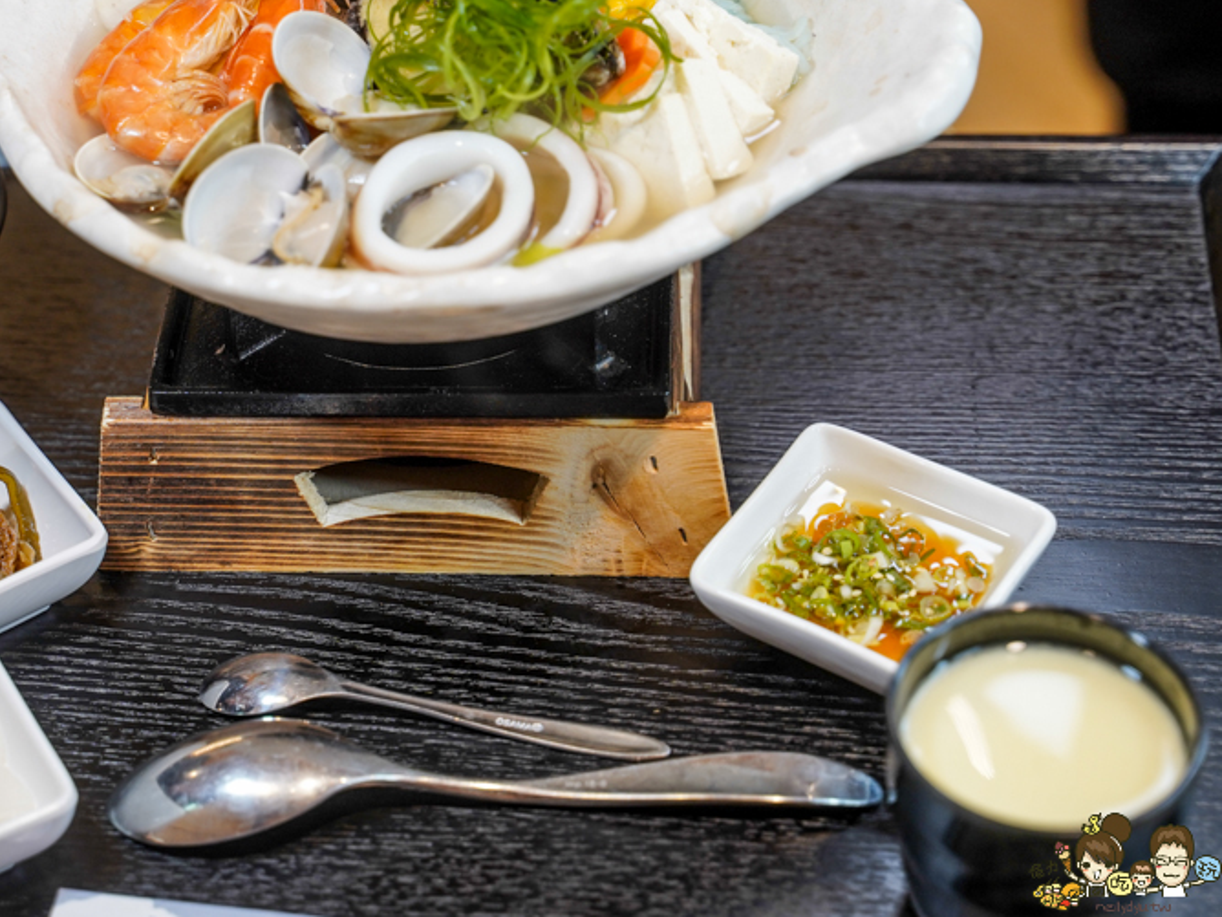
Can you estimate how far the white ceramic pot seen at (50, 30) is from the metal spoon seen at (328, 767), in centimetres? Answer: ~22.1 centimetres
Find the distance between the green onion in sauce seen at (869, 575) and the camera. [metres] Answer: That's 0.508 metres.
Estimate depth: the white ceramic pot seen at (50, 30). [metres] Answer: Its depth is about 0.565 metres.
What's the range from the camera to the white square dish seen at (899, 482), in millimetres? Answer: Looks like 533 millimetres.
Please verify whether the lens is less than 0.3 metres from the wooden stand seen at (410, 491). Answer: no
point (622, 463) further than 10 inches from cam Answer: yes
